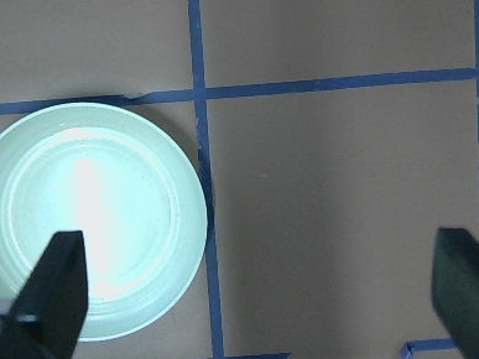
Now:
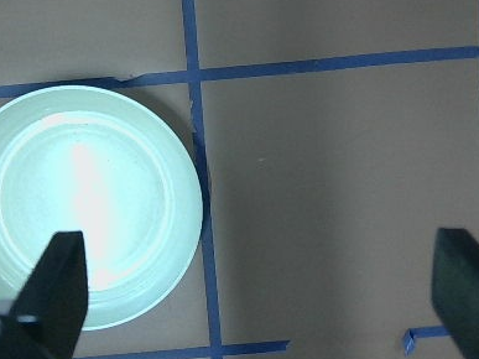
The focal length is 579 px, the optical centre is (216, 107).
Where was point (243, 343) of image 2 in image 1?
[244, 355]
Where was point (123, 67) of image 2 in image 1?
[132, 85]
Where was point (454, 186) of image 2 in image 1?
[450, 203]
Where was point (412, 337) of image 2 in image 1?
[410, 350]
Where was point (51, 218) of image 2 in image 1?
hidden
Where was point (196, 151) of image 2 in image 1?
[201, 167]
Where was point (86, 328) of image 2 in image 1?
[89, 337]
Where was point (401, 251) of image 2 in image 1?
[399, 266]
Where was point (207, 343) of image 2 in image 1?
[209, 355]
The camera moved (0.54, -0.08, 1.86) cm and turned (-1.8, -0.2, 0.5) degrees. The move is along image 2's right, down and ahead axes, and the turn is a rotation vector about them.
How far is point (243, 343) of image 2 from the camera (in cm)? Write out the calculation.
Match in image 1: (244, 355)
Lens distortion: small
Without the rotation = (244, 355) rotated by (1.8, 0.2, -0.5) degrees = (248, 334)
Shift in y = 334 − 343 = -9 px, too small to triangulate
Depth by eye ≈ 49.6 cm
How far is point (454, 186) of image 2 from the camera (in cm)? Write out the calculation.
Match in image 1: (450, 203)
Lens distortion: small
Without the rotation = (450, 203) rotated by (1.8, 0.2, -0.5) degrees = (452, 182)
Shift in y = 182 − 186 = -4 px, too small to triangulate
Depth by eye ≈ 48.2 cm
